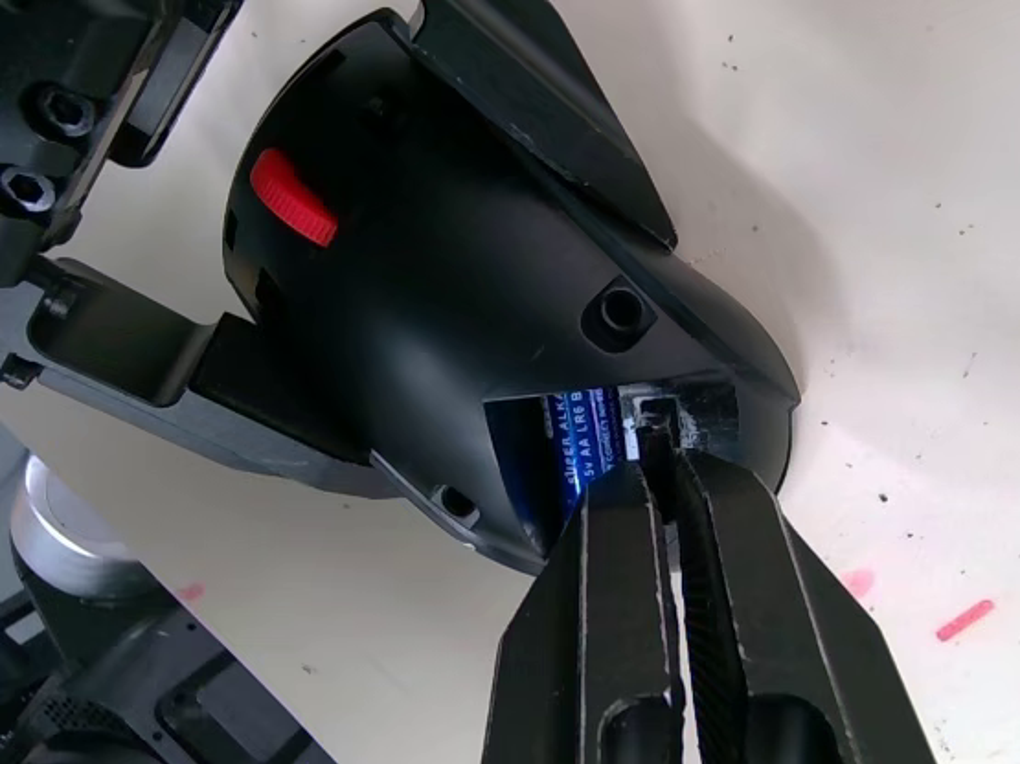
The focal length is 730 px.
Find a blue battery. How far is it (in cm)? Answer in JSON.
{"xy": [581, 421], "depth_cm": 11.2}
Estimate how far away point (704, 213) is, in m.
0.123
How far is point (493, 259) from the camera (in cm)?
10.3
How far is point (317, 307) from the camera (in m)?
0.114
